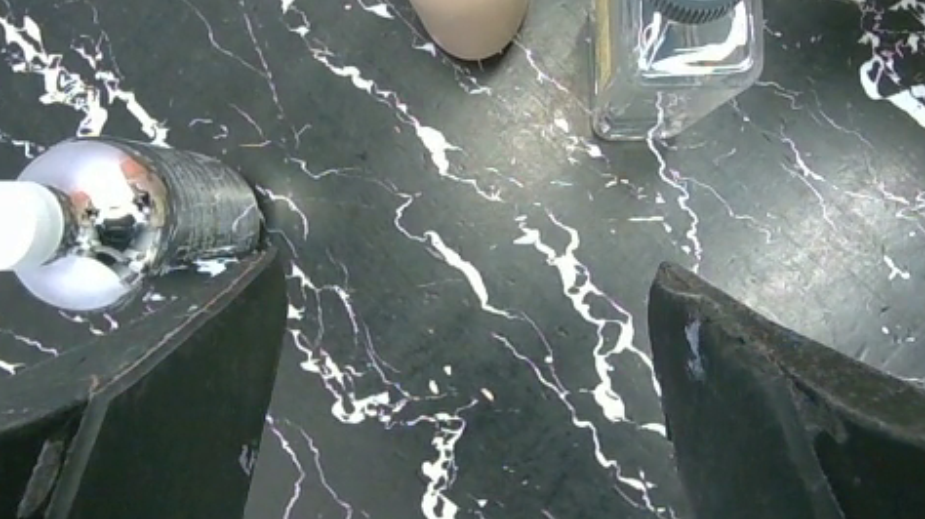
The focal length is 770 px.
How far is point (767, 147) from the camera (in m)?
0.396
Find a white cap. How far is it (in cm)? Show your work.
Position in the image: (6, 225)
Endpoints: (6, 182), (6, 270)
Apparent span = 270 - 182 = 88 px
Real span: about 3.0 cm
Distance from the camera = focal length * real span / apparent span = 770 * 3.0 / 88 = 26.2 cm
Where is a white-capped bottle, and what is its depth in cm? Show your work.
Position in the image: (102, 215)
Endpoints: (73, 140), (132, 293)
Apparent span = sqrt((132 - 73)^2 + (293 - 140)^2) = 164 px
Real span: about 6.6 cm
Distance from the camera = focal length * real span / apparent span = 770 * 6.6 / 164 = 31.0 cm
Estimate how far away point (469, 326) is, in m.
0.405
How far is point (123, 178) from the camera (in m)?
0.301
